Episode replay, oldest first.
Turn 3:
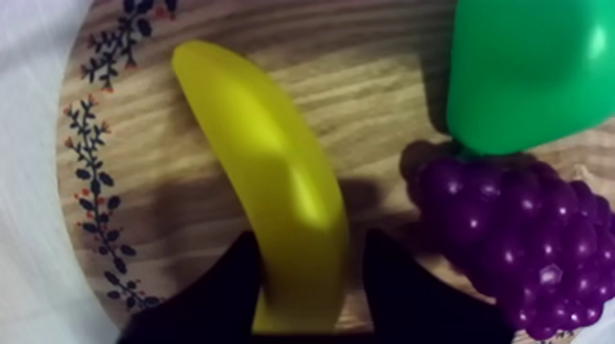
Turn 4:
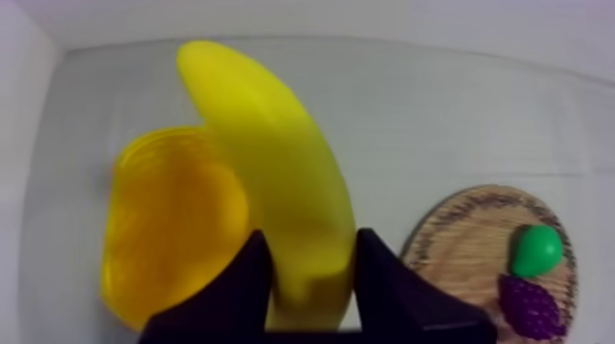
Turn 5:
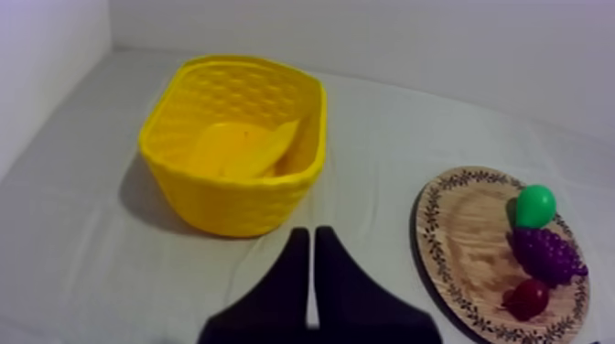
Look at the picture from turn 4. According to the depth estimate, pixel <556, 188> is 49.0 cm from the camera.
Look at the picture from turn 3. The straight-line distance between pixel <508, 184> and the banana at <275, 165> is 8.5 cm.
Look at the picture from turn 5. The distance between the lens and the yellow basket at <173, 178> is 32.0 cm.
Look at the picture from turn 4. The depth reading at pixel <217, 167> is 43.6 cm.
